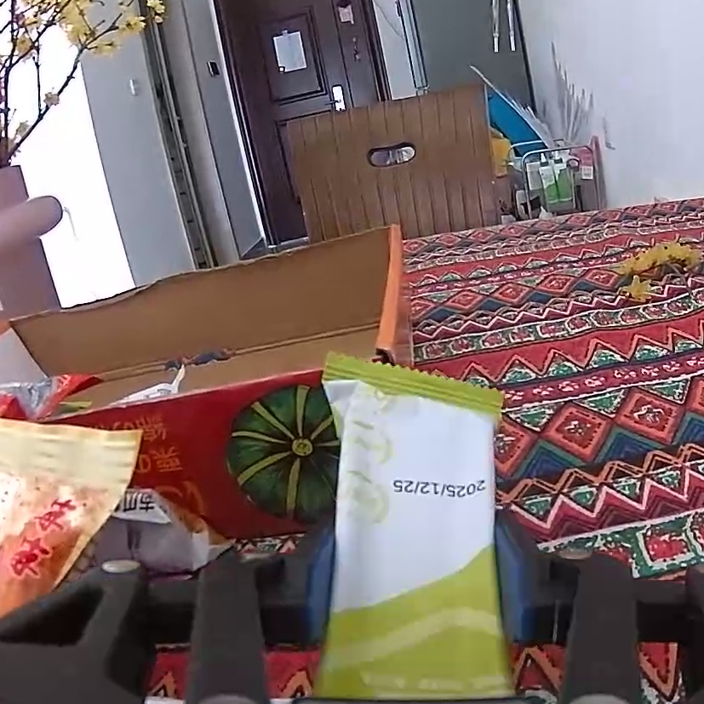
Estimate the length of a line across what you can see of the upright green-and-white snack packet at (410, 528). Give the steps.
Actual size ~ 2.9 cm
Endpoints: (335, 526), (493, 531)
Apparent size = sqrt((493 - 335)**2 + (531 - 526)**2) = 158 px
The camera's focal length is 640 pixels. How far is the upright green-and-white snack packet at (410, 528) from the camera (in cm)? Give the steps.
Distance from the camera = focal length * actual size / apparent size = 640 * 2.9 / 158 = 11.7 cm
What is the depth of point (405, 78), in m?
4.241
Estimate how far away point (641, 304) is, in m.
0.401
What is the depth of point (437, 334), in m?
0.415
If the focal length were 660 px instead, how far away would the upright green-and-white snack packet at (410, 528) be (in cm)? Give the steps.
Distance from the camera = focal length * actual size / apparent size = 660 * 2.9 / 158 = 12.1 cm
